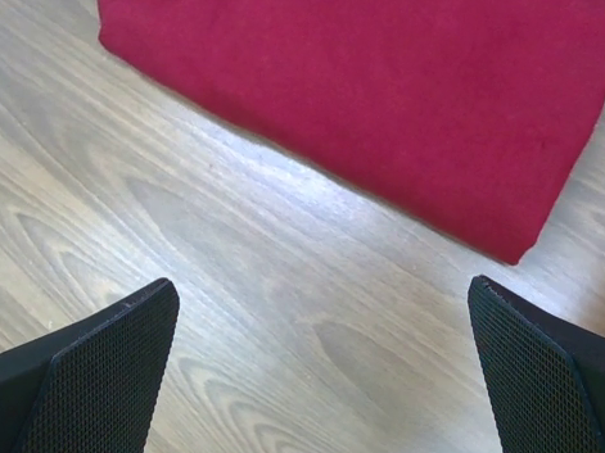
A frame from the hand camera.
[INFO] straight-line distance the spot at pixel [154, 81] to the maroon shirt near [401, 55] (metres): 0.17
[INFO] range to the spot at pixel [324, 299] (metres): 0.30
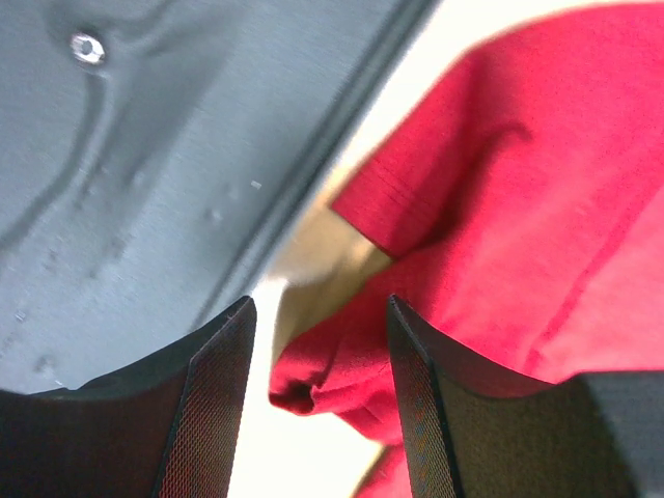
[INFO] straight-line distance the black base rail near [157, 157] to the spot at pixel [559, 106] (metres): 0.15
[INFO] range to the spot at pixel [370, 167] (metres): 0.16
